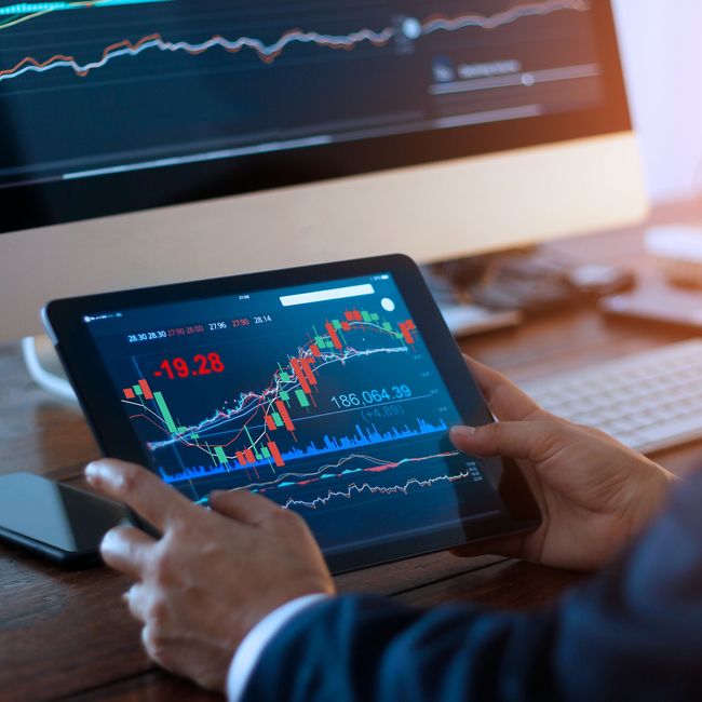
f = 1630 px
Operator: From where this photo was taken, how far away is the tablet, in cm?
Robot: 82.3
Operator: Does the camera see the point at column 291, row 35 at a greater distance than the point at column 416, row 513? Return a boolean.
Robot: True
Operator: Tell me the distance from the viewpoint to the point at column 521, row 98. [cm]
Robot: 110.7
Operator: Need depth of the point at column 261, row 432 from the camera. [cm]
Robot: 80.6
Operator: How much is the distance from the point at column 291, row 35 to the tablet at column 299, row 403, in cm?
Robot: 29.2
